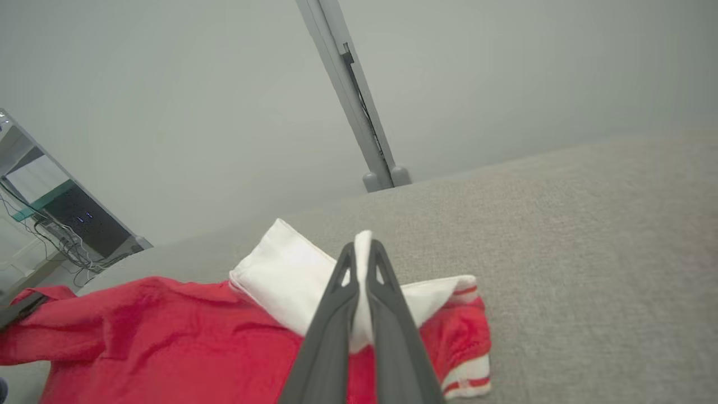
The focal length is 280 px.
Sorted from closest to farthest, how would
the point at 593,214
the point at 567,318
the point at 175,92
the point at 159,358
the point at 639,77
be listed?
the point at 567,318, the point at 593,214, the point at 159,358, the point at 639,77, the point at 175,92

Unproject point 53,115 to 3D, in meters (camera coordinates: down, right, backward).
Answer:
(-0.310, -0.878, -0.767)

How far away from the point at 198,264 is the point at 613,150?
1.531 feet

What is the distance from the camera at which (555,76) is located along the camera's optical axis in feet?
1.506

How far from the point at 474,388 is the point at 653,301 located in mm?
100

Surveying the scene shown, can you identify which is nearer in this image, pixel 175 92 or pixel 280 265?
pixel 280 265

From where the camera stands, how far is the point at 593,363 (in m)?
0.120

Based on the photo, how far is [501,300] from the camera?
159 millimetres

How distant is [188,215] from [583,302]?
41.25 inches

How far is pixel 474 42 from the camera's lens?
456 millimetres

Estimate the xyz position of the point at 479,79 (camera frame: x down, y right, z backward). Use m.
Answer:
(-0.257, 0.224, -0.492)

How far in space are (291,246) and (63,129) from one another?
108.5 cm

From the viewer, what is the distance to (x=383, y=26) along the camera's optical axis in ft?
1.550

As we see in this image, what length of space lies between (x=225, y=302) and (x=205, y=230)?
0.863 meters

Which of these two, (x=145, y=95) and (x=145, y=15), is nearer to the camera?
(x=145, y=15)

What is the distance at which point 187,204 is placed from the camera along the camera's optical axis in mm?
897

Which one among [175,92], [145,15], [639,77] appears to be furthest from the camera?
[175,92]

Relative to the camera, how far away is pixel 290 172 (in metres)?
0.727

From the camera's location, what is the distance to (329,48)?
52.1cm

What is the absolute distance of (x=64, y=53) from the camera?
2.075 ft

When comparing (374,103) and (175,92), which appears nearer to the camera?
(374,103)

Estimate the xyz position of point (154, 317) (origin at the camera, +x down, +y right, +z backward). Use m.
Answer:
(0.082, -0.171, -0.233)

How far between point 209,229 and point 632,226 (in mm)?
1041
